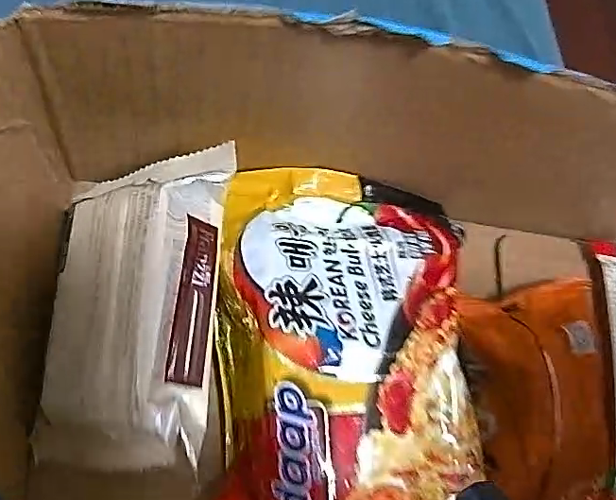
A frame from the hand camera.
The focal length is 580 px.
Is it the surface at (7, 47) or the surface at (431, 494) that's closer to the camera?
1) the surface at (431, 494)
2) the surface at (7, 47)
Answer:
2
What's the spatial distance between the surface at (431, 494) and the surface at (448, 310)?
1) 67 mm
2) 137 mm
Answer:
1
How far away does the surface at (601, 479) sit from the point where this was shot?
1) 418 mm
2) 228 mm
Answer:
2
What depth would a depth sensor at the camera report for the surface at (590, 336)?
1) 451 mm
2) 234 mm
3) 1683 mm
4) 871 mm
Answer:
2
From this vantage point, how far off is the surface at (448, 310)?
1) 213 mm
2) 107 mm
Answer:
1
